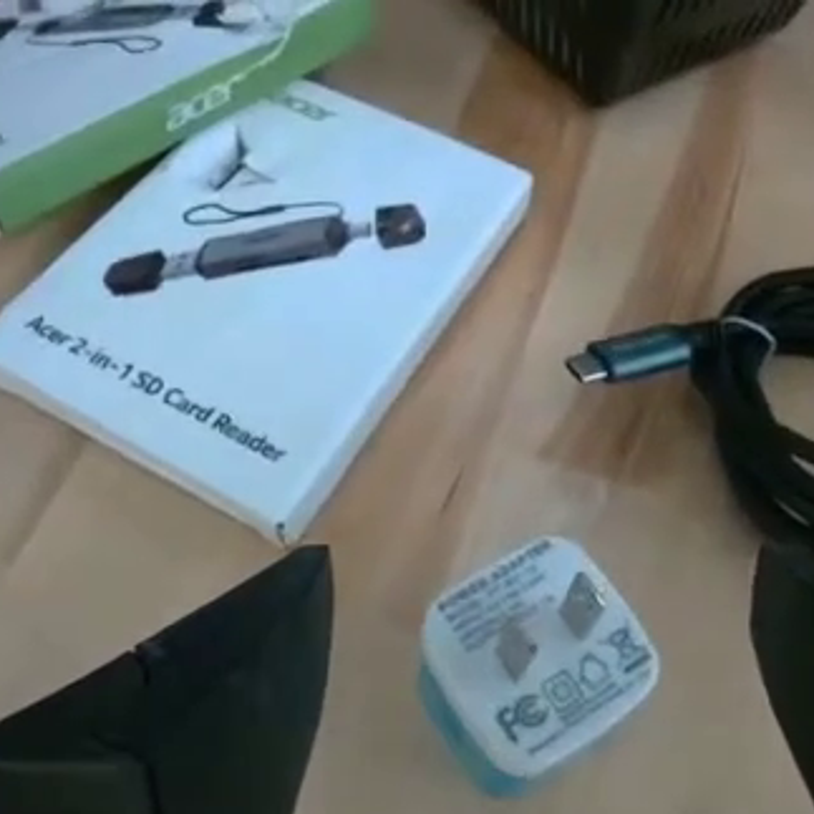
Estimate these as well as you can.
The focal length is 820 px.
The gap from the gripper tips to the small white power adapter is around 3 centimeters.
